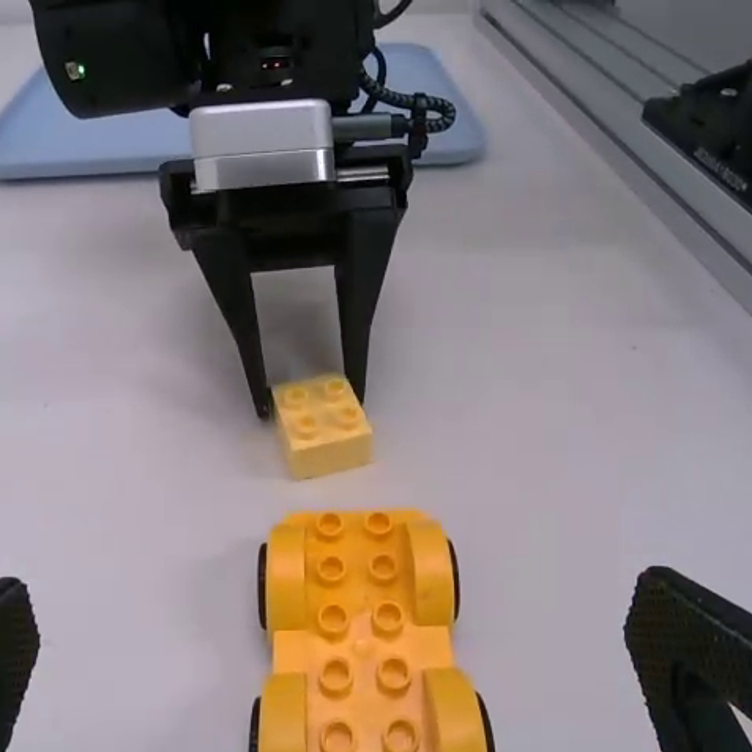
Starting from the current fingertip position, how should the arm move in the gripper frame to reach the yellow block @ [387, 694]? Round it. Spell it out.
Right by one inch, down by three inches and forward by two inches.
